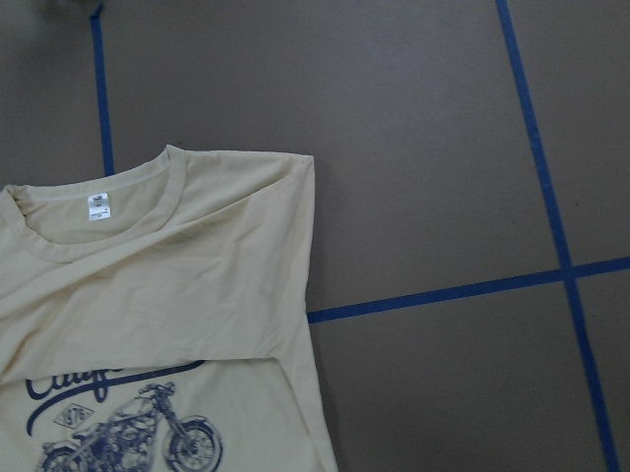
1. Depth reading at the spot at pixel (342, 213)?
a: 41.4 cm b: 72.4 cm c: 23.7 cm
a
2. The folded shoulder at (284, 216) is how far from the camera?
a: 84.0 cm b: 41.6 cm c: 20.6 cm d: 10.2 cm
b
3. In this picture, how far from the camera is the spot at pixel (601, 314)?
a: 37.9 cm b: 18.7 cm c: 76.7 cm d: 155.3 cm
a
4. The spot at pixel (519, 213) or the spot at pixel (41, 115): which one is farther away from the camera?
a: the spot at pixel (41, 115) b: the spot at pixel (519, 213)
a
